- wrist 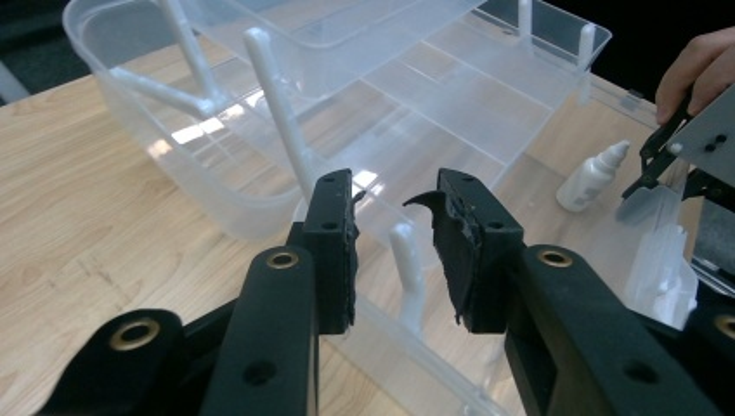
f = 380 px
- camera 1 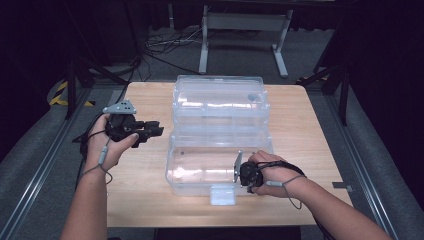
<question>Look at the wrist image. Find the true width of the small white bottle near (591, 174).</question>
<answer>2.9 cm</answer>
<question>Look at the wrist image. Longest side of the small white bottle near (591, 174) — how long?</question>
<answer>8.8 cm</answer>
